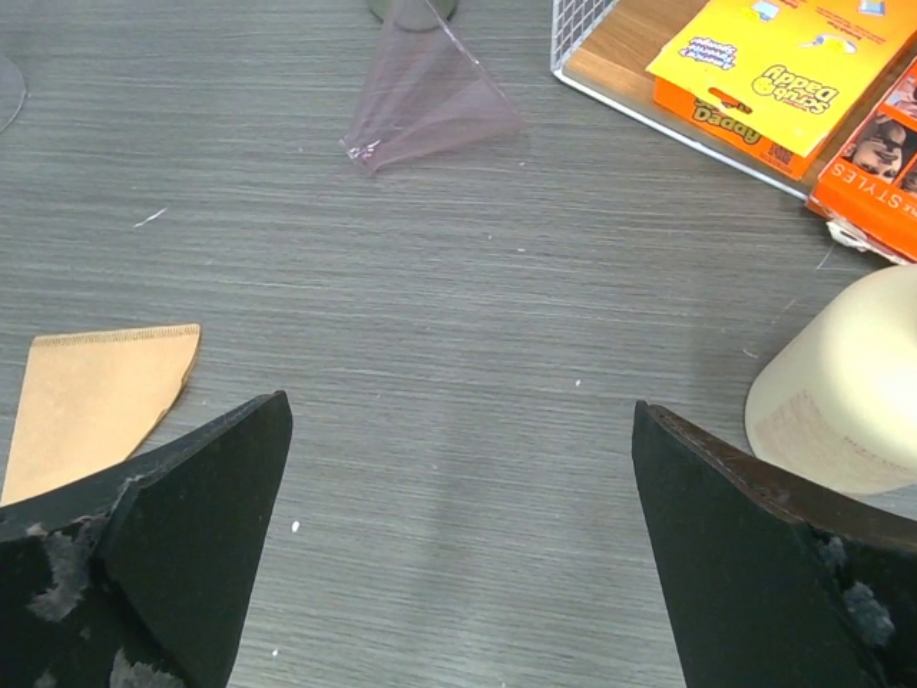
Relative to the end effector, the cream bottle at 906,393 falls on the right.
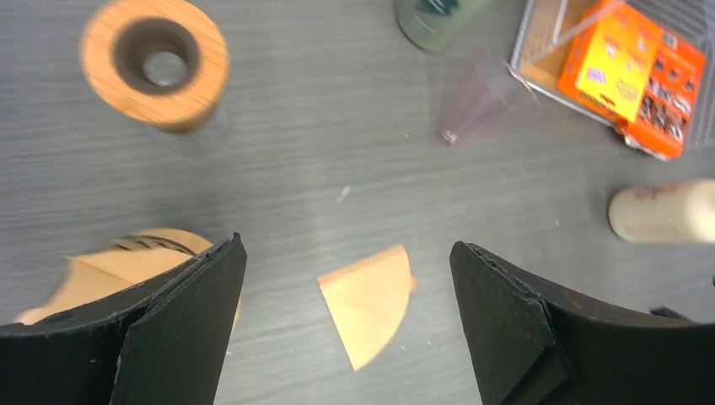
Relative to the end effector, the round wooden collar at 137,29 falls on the left.
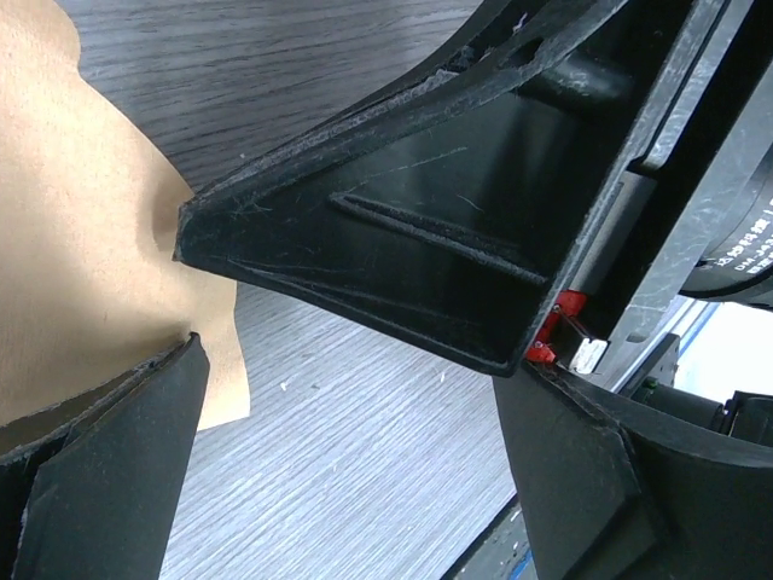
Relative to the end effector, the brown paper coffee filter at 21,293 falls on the left.
